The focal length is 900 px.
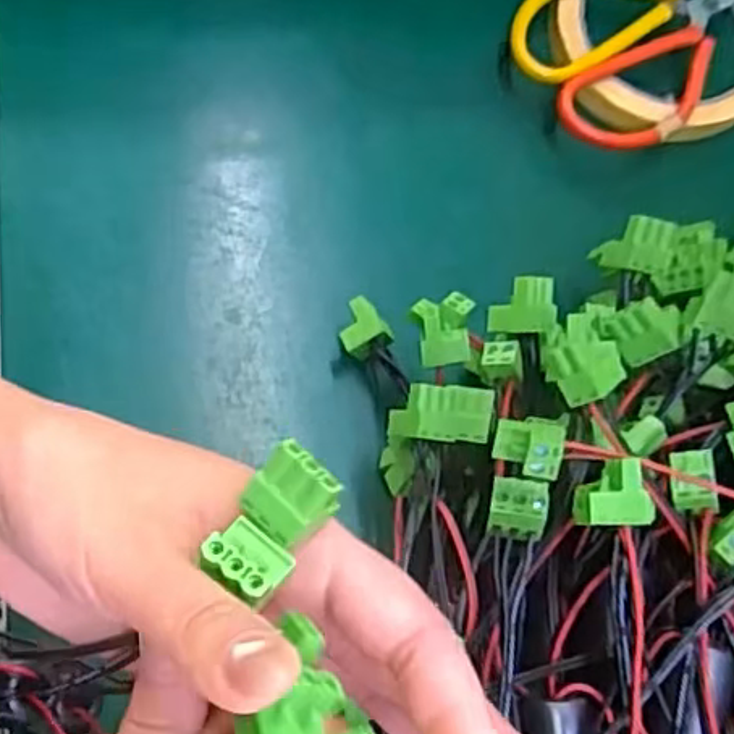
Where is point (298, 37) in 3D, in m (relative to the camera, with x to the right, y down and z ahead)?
(-0.034, -0.138, 0.407)

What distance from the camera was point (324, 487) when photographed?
0.585 feet

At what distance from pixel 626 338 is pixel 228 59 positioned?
207mm

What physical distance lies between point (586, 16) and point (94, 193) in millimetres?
223

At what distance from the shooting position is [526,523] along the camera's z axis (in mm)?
272

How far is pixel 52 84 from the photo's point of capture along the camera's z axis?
370 mm

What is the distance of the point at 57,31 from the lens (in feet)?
1.24

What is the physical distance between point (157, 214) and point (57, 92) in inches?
2.62

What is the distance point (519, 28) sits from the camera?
1.338 feet

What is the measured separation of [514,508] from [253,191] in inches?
7.16

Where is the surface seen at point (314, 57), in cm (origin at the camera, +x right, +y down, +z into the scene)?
(-2.7, -13.0, 40.8)

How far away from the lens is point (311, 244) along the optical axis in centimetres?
38.3

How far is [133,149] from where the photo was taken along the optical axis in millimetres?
374

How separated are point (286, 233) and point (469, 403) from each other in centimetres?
11.8

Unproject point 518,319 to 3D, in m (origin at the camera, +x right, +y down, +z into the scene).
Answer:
(0.044, -0.013, 0.307)

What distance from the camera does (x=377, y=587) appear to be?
0.19m

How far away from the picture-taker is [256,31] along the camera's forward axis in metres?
0.40
